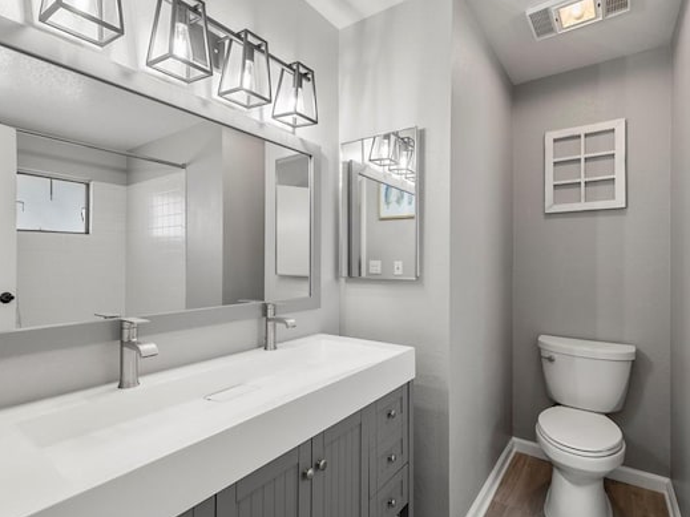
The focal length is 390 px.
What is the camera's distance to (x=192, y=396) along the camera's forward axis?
1.18m

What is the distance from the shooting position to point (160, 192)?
49.9 inches

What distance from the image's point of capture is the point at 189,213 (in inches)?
52.2

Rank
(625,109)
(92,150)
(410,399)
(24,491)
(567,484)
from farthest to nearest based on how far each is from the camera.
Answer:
(625,109) → (567,484) → (410,399) → (92,150) → (24,491)

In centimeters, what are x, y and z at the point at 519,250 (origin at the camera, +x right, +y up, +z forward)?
(115, 5, 250)

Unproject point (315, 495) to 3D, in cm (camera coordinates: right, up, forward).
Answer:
(-8, -64, 105)

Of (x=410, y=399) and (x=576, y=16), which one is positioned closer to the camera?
(x=410, y=399)

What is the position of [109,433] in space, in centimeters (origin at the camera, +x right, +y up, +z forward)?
(-56, -42, 95)

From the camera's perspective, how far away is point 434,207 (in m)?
1.66

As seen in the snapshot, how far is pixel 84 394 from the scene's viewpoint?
1.01m

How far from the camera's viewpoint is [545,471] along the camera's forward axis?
2252mm

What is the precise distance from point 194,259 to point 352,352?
68cm

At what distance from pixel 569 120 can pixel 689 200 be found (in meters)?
0.97

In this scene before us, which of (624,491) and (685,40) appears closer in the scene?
(685,40)

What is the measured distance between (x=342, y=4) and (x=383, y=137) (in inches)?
25.2

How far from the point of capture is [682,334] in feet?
5.64

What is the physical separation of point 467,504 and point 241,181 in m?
1.78

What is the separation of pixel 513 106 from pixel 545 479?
229 centimetres

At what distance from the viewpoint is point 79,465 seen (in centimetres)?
71

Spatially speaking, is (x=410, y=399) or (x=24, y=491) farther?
(x=410, y=399)

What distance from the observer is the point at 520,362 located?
8.13ft

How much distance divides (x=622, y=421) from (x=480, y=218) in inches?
58.8

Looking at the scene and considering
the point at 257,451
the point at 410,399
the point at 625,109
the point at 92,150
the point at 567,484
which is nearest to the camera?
the point at 257,451
